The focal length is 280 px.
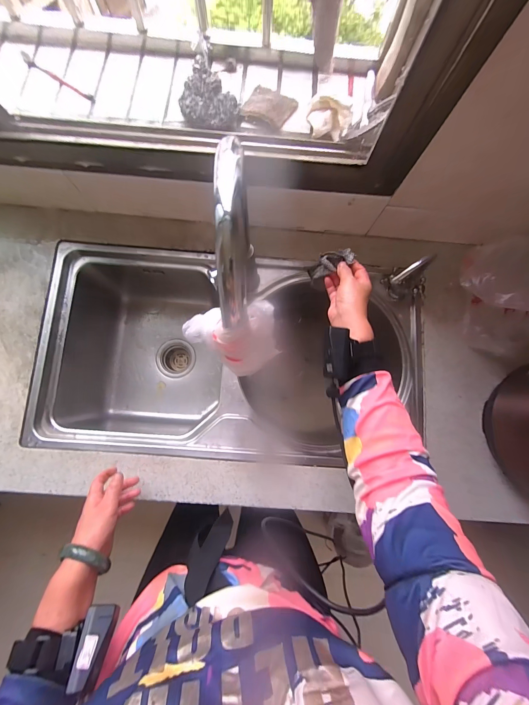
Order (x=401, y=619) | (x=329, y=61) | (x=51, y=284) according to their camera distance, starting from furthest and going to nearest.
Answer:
(x=51, y=284) > (x=329, y=61) > (x=401, y=619)

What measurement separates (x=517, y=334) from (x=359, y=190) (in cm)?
42.8

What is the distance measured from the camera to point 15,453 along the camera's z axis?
542 mm

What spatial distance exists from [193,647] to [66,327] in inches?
23.85

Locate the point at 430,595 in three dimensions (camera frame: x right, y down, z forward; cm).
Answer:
(12.3, 18.1, 20.8)

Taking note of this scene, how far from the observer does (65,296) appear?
608mm

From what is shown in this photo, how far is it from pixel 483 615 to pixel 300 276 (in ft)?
1.834

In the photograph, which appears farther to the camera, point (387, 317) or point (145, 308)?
point (145, 308)

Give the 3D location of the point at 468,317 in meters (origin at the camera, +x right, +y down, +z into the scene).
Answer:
(0.440, -0.076, 0.604)

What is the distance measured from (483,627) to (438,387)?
0.481 metres

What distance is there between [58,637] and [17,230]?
71.5cm

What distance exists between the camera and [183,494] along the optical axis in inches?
21.14

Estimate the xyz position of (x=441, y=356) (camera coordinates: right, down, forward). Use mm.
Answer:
(381, 8, 603)

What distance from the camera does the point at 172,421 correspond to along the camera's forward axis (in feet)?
2.446

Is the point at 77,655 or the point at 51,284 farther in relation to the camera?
the point at 51,284

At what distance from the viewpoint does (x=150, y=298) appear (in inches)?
32.47

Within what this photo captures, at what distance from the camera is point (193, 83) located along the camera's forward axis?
505mm

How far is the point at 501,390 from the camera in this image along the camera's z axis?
0.534 metres

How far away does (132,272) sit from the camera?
2.569 feet

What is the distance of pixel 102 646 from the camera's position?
311mm

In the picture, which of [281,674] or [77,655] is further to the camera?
[77,655]

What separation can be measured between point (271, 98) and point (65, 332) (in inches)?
24.22

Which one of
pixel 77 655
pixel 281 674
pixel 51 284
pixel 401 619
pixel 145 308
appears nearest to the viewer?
pixel 281 674
